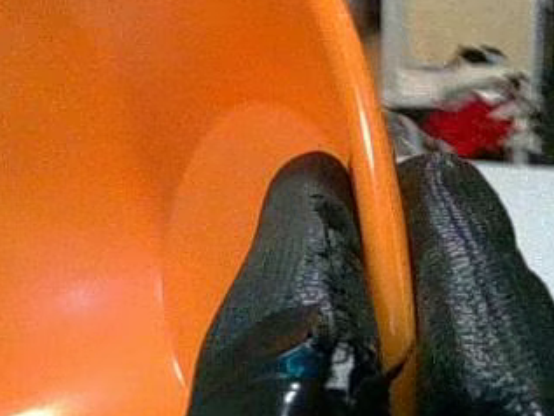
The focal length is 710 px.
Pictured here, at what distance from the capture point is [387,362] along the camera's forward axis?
0.068 metres

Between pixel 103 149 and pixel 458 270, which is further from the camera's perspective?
pixel 103 149

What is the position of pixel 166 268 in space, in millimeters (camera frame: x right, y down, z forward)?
(-29, 15, 192)

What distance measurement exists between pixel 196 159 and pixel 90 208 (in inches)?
1.55

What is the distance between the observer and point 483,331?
6.2cm

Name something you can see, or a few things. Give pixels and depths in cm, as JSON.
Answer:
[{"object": "orange bowl", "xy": [109, 175], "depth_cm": 18.8}]

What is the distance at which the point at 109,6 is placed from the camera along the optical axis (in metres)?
0.153

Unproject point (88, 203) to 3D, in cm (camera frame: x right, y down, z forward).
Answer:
(-5.0, -0.2, 19.3)

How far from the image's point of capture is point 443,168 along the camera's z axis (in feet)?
0.257

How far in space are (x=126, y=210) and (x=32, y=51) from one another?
0.048 metres

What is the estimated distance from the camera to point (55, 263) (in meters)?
0.198

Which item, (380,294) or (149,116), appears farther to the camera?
(149,116)

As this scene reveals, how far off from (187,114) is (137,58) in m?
0.017

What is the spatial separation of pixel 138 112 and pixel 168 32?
0.030 meters

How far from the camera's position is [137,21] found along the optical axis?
0.502 feet

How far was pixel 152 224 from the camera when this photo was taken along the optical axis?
0.191 m

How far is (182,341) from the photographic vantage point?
190 mm
